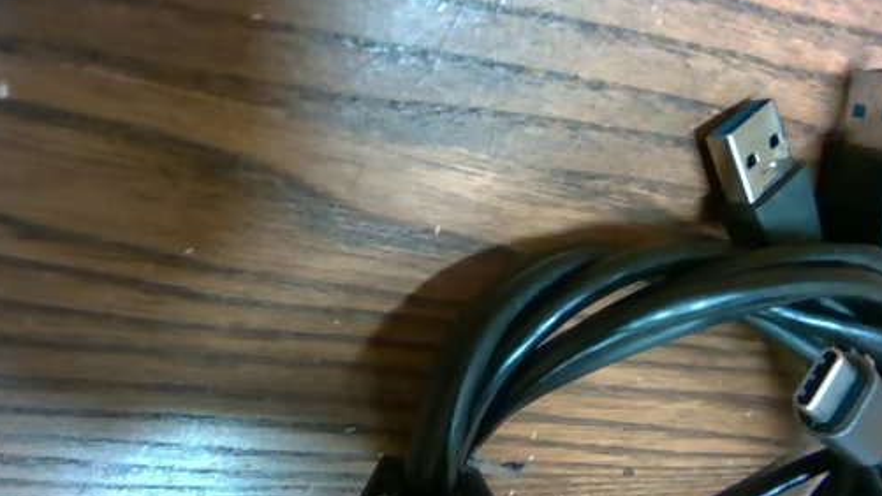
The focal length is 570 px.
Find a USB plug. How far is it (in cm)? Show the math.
Position in the image: (763, 176)
Edges: (741, 108), (780, 242)
Size in the image = √((780 - 741)² + (242 - 108)²) = 140 px
Real size ≈ 2.4 cm
Distance = focal length · real size / size in the image = 570 · 2.4 / 140 = 9.8 cm
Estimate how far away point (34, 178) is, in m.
0.068
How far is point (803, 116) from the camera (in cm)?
9.9
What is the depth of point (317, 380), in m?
0.092
